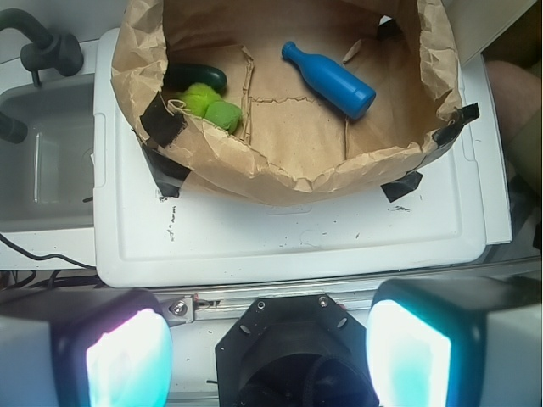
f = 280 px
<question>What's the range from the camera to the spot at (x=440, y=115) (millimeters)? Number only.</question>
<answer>194</answer>
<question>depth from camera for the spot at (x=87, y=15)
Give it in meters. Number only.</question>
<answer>0.30</answer>
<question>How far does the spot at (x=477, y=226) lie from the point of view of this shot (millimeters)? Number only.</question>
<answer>285</answer>
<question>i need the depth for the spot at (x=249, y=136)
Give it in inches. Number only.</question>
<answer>11</answer>
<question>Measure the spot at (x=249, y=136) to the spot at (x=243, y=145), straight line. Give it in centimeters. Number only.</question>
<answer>13</answer>
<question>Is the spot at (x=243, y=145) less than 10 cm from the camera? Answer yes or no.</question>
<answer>no</answer>
